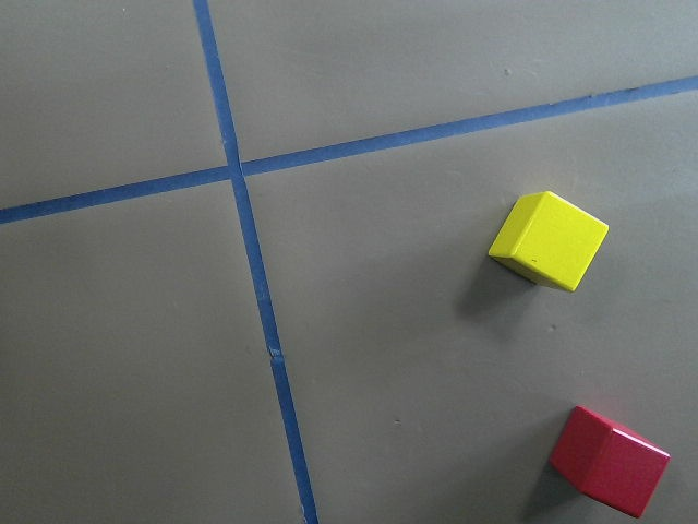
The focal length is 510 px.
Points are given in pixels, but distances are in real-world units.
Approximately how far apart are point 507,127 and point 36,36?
13.14 inches

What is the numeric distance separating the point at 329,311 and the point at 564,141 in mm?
213

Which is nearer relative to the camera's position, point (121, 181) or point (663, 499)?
point (121, 181)

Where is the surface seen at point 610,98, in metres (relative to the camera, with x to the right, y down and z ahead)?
(0.192, -0.123, 0.374)

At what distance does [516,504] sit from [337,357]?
17.9cm

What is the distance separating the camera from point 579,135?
1.226 feet

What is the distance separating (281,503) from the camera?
37.3 centimetres

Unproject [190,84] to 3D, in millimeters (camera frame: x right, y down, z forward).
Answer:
(-110, -125, 352)

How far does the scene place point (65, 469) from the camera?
360mm

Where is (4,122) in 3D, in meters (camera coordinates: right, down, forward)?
(-0.235, -0.097, 0.345)

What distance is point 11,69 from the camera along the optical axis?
1.125ft

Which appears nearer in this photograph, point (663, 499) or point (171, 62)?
point (171, 62)

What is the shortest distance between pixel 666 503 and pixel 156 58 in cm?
50.7

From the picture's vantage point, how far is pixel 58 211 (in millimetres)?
350

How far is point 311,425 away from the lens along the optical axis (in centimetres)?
37.1

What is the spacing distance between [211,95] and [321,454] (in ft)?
0.882

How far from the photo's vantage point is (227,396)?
1.199 feet

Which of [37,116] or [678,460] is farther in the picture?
[678,460]

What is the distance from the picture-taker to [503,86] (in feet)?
1.207

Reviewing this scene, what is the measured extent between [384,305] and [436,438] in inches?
4.25

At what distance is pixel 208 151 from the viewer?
14.00 inches
